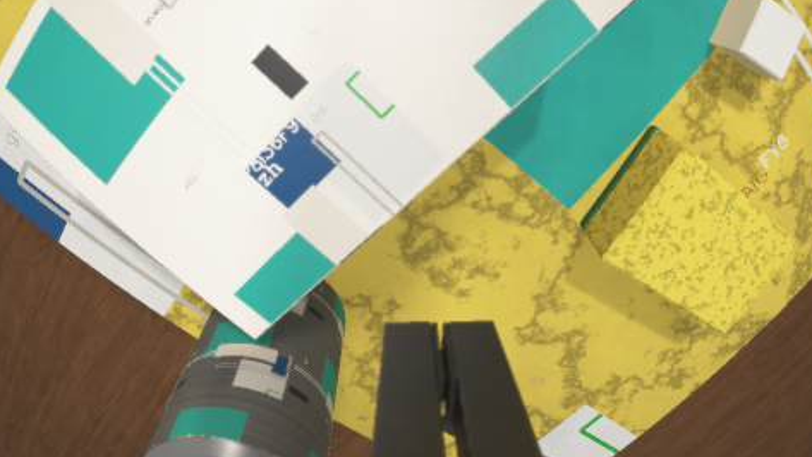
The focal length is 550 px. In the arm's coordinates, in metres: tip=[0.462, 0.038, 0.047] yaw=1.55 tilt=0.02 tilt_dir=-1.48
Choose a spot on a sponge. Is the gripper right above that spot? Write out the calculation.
Sponge: pixel (685, 232)
Where the gripper would land: (416, 132)
Error right in the image ≈ 0.118 m
Error up in the image ≈ -0.030 m
Image right, in the arm's axes = (cos(yaw), sin(yaw)) = (cos(1.55), sin(1.55)) = (0.021, 1.000)
Image up, in the arm's axes = (-sin(yaw), cos(yaw)) = (-1.000, 0.021)
Move = error right × image right + error up × image up = 0.118 × (0.021, 1.000) + (-0.030) × (-1.000, 0.021) = (0.032, 0.117) m
New position = tip + move = (0.462, 0.038) + (0.032, 0.117) = (0.494, 0.155) m
Length of the move = √(0.032² + 0.117²) = 0.121 m
Lined up (within 0.02 m)? 0.121 ≥ 0.02, so no
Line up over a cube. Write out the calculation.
Cube: pixel (757, 33)
Where the gripper would land: (416, 132)
Error right in the image ≈ 0.142 m
Error up in the image ≈ 0.059 m
Image right, in the arm's axes = (cos(yaw), sin(yaw)) = (cos(1.55), sin(1.55)) = (0.021, 1.000)
Image up, in the arm's axes = (-sin(yaw), cos(yaw)) = (-1.000, 0.021)
Move = error right × image right + error up × image up = 0.142 × (0.021, 1.000) + 0.059 × (-1.000, 0.021) = (-0.056, 0.143) m
New position = tip + move = (0.462, 0.038) + (-0.056, 0.143) = (0.406, 0.181) m
Length of the move = √((-0.056)² + 0.143²) = 0.154 m
Lined up to begin with (within 0.02 m)? 0.154 ≥ 0.02, so no
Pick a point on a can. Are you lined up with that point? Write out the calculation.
Can: pixel (248, 420)
Where the gripper would land: (416, 132)
Error right in the image ≈ -0.056 m
Error up in the image ≈ -0.064 m
Image right, in the arm's axes = (cos(yaw), sin(yaw)) = (cos(1.55), sin(1.55)) = (0.021, 1.000)
Image up, in the arm's axes = (-sin(yaw), cos(yaw)) = (-1.000, 0.021)
Move = error right × image right + error up × image up = -0.056 × (0.021, 1.000) + (-0.064) × (-1.000, 0.021) = (0.063, -0.057) m
New position = tip + move = (0.462, 0.038) + (0.063, -0.057) = (0.525, -0.019) m
Length of the move = √(0.063² + (-0.057)²) = 0.085 m
Lined up (within 0.02 m)? 0.085 ≥ 0.02, so no
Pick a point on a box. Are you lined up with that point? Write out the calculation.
Box: pixel (304, 28)
Where the gripper would land: (416, 132)
Error right in the image ≈ -0.032 m
Error up in the image ≈ 0.054 m
Image right, in the arm's axes = (cos(yaw), sin(yaw)) = (cos(1.55), sin(1.55)) = (0.021, 1.000)
Image up, in the arm's axes = (-sin(yaw), cos(yaw)) = (-1.000, 0.021)
Move = error right × image right + error up × image up = -0.032 × (0.021, 1.000) + 0.054 × (-1.000, 0.021) = (-0.055, -0.031) m
New position = tip + move = (0.462, 0.038) + (-0.055, -0.031) = (0.407, 0.007) m
Length of the move = √((-0.055)² + (-0.031)²) = 0.063 m
Lined up (within 0.02 m)? 0.063 ≥ 0.02, so no
